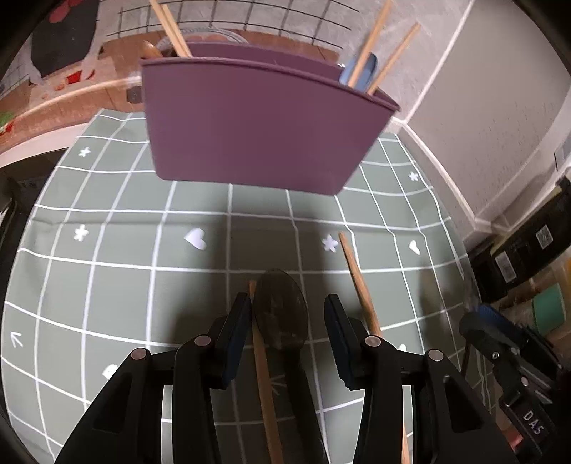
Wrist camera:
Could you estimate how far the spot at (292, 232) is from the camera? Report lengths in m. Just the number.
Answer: 0.167
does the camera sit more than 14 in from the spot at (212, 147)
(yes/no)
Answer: No
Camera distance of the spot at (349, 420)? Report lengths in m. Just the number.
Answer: 0.100
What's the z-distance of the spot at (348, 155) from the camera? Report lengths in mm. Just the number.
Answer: 164
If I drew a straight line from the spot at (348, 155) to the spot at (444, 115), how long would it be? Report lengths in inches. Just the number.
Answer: 8.0
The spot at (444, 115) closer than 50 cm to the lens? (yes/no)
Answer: Yes
